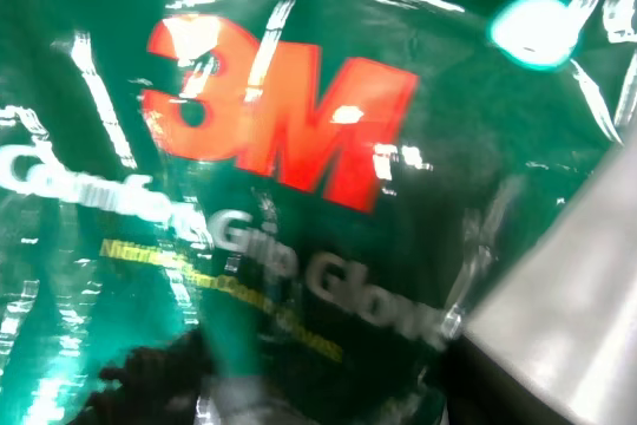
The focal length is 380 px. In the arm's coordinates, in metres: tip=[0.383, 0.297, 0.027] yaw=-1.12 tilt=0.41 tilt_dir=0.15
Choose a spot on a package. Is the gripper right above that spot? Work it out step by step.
Package: pixel (269, 172)
Going straight down, the gripper lands at: (314, 327)
Gap right in the picture ≈ -0.013 m
Gap up in the picture ≈ 0.045 m
Picture right, in the arm's axes = (cos(yaw), sin(yaw)) = (cos(-1.12), sin(-1.12)) = (0.436, -0.900)
Picture up, in the arm's axes = (-sin(yaw), cos(yaw)) = (0.900, 0.436)
Move = gap right × picture right + gap up × picture up = -0.013 × (0.436, -0.900) + 0.045 × (0.900, 0.436) = (0.035, 0.031) m
Target = tip + move = (0.383, 0.297) + (0.035, 0.031) = (0.418, 0.328) m
Length of the move = √(0.035² + 0.031²) = 0.047 m
Lined up (within 0.02 m)? 0.047 ≥ 0.02, so no
